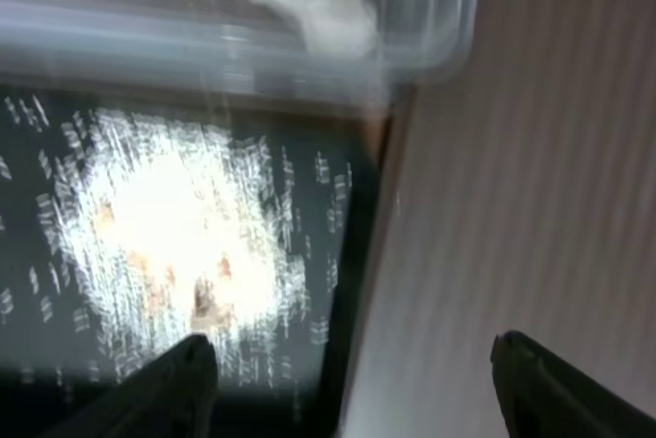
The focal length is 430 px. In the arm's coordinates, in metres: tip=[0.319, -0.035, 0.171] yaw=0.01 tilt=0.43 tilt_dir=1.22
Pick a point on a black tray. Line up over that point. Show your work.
Black tray: at (17, 369)
Where the gripper would land: (304, 242)
Offset right in the picture ~ -0.169 m
Offset up in the picture ~ -0.075 m
Picture right, in the arm's axes = (cos(yaw), sin(yaw)) = (cos(0.01), sin(0.01)) = (1.000, 0.010)
Picture up, in the arm's axes = (-sin(yaw), cos(yaw)) = (-0.010, 1.000)
Move = offset right * picture right + offset up * picture up = -0.169 * (1.000, 0.010) + (-0.075) * (-0.010, 1.000) = (-0.168, -0.077) m
Target = tip + move = (0.319, -0.035) + (-0.168, -0.077) = (0.151, -0.112) m
Length of the move = sqrt((-0.168)**2 + (-0.077)**2) = 0.185 m
Lined up before the move (within 0.02 m)? 0.185 >= 0.02, so no
